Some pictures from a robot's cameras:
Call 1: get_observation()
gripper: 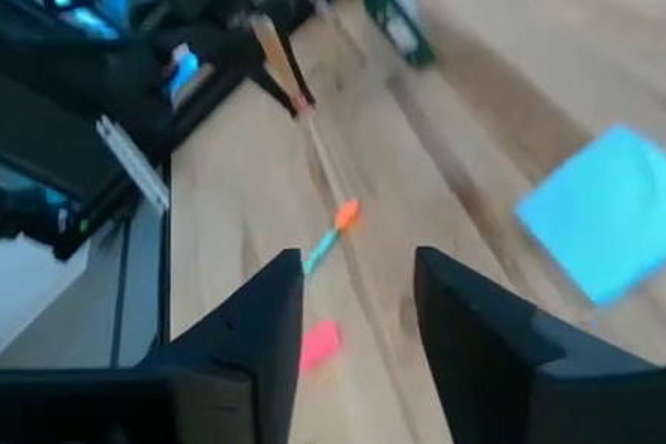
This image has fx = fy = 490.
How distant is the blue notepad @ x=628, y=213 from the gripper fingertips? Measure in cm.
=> 20.5 centimetres.
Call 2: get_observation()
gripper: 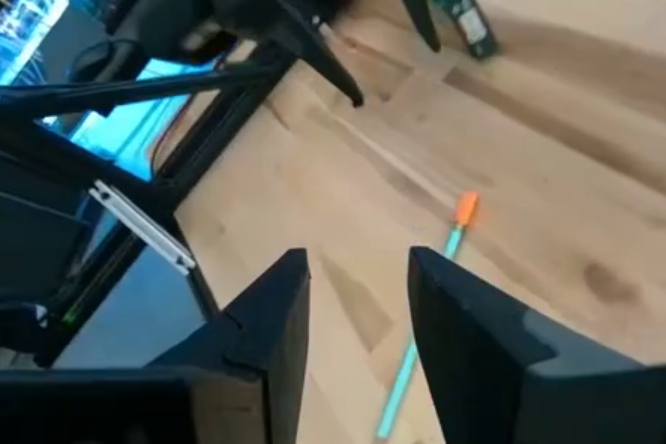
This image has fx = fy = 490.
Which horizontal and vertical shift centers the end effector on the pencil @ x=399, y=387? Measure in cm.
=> Right: 4.7 centimetres; down: 20.0 centimetres.
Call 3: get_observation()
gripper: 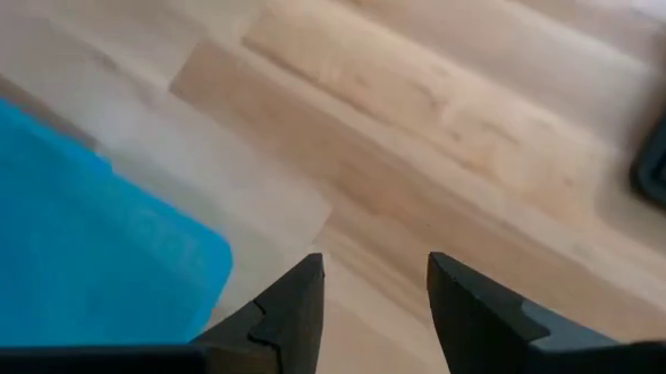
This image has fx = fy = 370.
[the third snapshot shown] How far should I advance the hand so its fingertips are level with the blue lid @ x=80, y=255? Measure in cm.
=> 7.9 centimetres.
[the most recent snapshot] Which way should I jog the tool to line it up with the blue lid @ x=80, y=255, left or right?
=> Left.
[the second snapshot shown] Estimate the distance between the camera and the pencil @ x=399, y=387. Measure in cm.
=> 34.5 centimetres.
